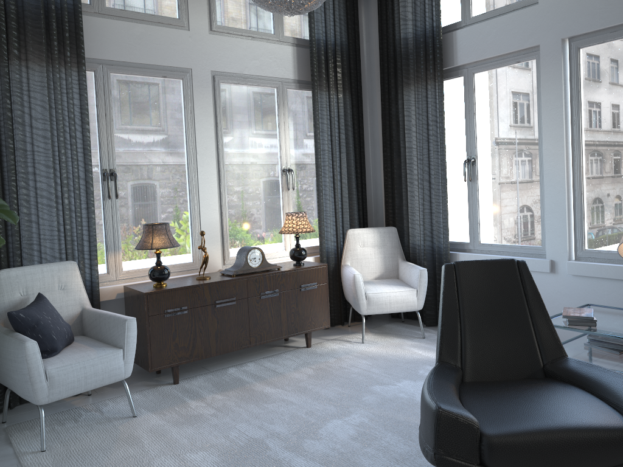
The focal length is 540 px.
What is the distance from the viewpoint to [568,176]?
3625 millimetres

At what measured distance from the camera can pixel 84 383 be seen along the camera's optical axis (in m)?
2.69

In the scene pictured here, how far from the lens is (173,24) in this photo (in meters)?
3.80

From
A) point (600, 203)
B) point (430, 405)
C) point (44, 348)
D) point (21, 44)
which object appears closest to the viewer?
point (430, 405)

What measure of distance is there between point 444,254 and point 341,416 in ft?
6.33

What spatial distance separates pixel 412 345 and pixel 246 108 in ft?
7.18

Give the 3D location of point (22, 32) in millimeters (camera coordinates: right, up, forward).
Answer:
(-1683, 1044, 3136)

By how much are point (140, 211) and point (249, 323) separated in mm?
1068

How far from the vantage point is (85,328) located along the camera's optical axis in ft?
10.3

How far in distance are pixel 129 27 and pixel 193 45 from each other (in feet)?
1.52

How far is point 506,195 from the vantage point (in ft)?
13.2

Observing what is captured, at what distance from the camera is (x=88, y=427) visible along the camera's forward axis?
2.78 meters

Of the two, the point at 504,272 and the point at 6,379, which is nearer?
the point at 504,272

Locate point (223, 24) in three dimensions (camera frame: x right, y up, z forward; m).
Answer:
(-0.66, 1.42, 4.08)

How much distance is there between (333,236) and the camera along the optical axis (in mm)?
4557

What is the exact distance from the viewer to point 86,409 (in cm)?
302

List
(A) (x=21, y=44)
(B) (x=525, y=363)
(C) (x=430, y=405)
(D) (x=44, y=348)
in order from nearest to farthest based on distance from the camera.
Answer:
1. (C) (x=430, y=405)
2. (B) (x=525, y=363)
3. (D) (x=44, y=348)
4. (A) (x=21, y=44)

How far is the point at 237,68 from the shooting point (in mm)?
4128

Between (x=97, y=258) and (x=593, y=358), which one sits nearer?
(x=593, y=358)

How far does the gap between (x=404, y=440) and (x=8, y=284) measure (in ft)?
7.23

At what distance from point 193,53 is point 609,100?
2.81 m

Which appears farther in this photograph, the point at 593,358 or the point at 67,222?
the point at 67,222

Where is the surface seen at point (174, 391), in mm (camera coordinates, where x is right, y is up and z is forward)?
(-821, -1077, 3225)
